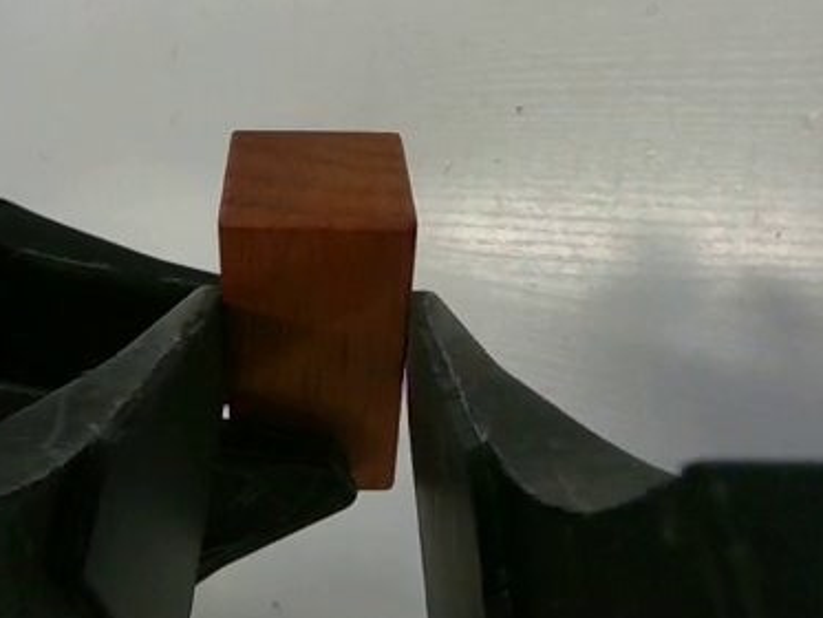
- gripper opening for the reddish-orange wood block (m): 0.028
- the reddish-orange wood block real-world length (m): 0.050
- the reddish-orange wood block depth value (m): 0.132
